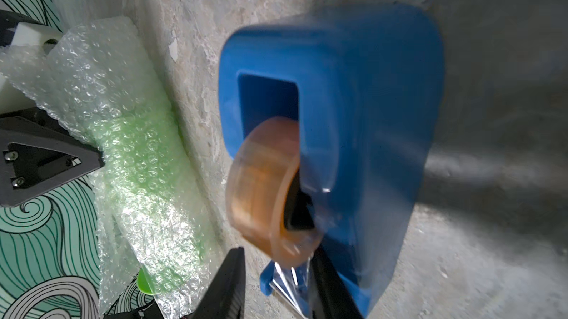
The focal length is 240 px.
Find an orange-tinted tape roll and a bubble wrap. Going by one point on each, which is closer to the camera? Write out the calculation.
Orange-tinted tape roll: pixel (263, 170), depth ~ 6.6 cm
Bubble wrap: pixel (94, 84), depth ~ 19.8 cm
Depths: 6.6 < 19.8
Closer: orange-tinted tape roll
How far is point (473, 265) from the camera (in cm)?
8.9
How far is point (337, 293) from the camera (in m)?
0.062
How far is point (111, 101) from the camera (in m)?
0.201
